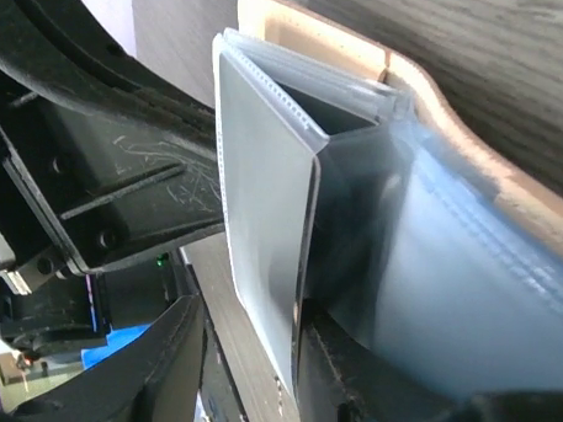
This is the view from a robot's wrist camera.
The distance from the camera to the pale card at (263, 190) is 12.0 centimeters.
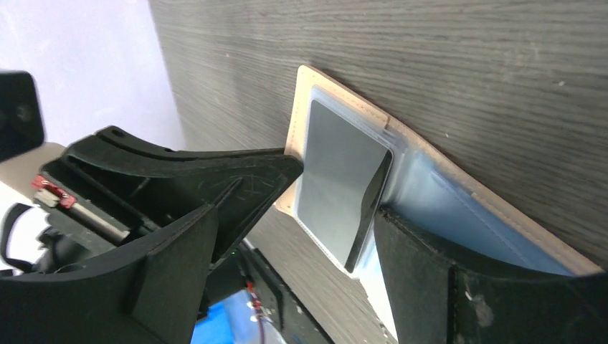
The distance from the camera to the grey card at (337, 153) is 15.5 centimeters.
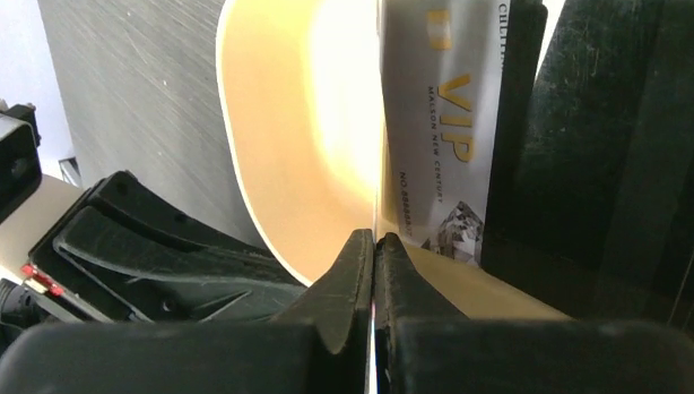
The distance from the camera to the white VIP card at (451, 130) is 14.3 centimeters.
